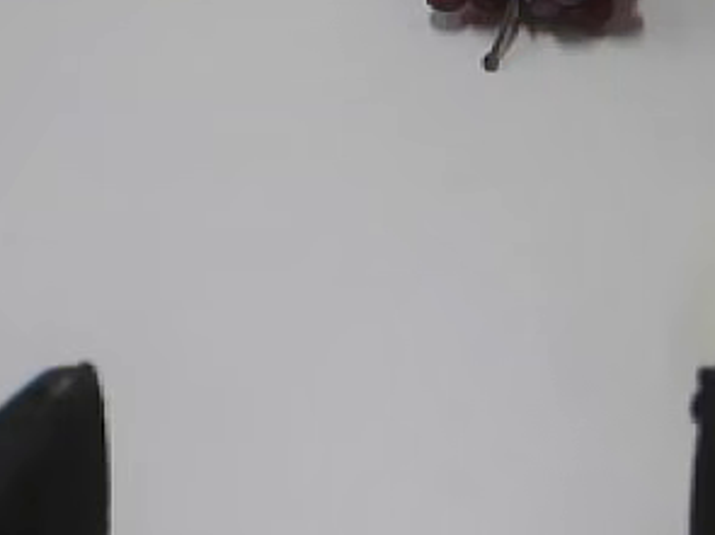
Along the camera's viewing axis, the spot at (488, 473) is 34.7 cm out.
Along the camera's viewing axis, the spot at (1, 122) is 43.0 cm out.
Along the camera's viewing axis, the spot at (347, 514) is 34.4 cm out.
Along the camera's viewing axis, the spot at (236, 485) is 35.0 cm out.
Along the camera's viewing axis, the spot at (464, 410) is 35.7 cm out.
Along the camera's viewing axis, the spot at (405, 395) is 36.0 cm out.
